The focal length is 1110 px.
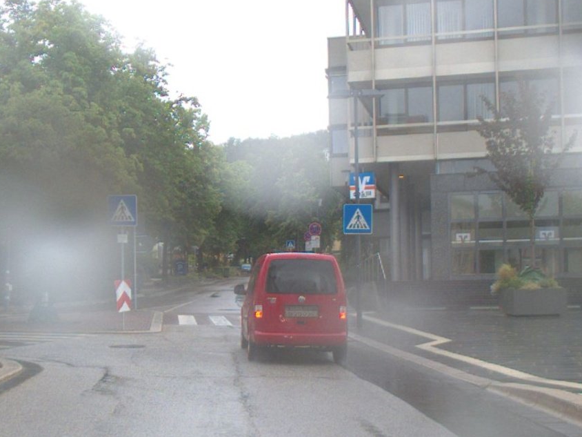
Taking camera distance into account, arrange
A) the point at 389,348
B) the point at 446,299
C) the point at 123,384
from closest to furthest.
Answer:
the point at 123,384, the point at 389,348, the point at 446,299

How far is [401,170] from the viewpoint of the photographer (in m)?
51.3

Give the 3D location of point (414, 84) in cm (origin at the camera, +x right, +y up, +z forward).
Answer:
(520, 541, 4835)

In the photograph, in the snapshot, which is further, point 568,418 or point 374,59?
point 374,59

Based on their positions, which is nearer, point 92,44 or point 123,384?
point 123,384

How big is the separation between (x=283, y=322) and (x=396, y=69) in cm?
3023

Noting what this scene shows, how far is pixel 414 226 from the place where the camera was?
57.2 metres

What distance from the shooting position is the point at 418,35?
1867 inches

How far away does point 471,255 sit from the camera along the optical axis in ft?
142

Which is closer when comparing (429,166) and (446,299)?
(446,299)

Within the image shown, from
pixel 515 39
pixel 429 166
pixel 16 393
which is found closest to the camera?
pixel 16 393

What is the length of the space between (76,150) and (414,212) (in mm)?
30297

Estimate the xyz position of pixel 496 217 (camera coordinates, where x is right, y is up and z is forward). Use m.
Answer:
(7.60, 0.03, 42.44)

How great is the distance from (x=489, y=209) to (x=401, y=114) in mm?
11638

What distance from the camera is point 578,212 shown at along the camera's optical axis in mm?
41947

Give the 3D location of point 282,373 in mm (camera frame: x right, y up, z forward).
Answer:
(-133, -2266, 17099)

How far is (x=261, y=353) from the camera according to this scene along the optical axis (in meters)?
18.6

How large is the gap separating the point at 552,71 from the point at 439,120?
16.1 ft

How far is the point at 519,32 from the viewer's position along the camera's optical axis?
52711 millimetres

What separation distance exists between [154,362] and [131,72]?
37508 mm

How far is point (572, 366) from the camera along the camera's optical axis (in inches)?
685

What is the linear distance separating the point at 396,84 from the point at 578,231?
36.2 feet

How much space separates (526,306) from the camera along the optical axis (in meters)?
31.6
